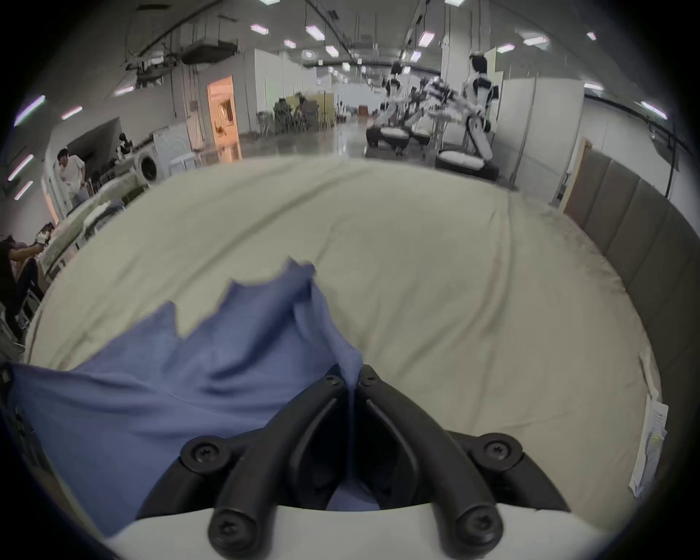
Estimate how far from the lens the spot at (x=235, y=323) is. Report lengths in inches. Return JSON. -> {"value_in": 6.4}
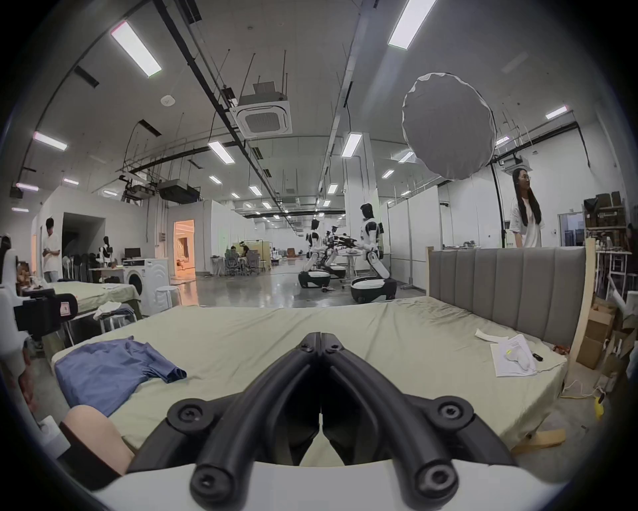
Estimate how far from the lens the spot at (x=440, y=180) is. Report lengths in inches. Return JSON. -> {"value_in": 313.0}
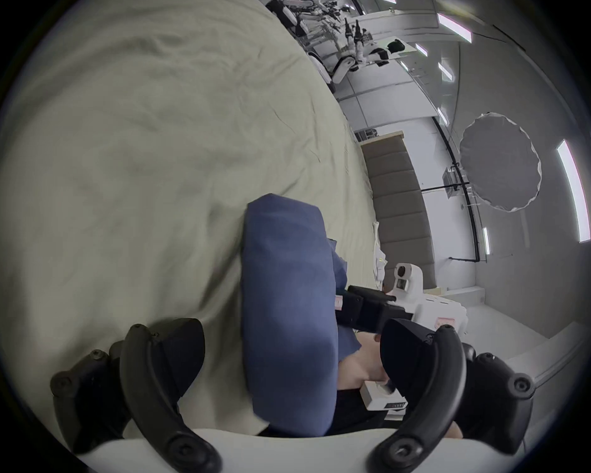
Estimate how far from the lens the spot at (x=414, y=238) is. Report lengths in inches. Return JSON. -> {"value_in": 37.5}
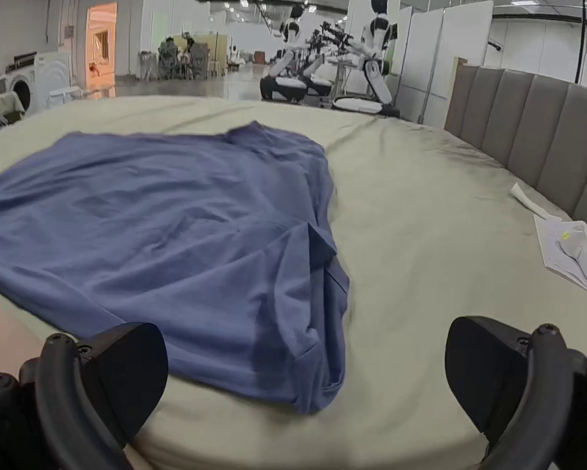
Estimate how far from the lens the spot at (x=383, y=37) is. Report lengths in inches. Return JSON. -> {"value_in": 74.5}
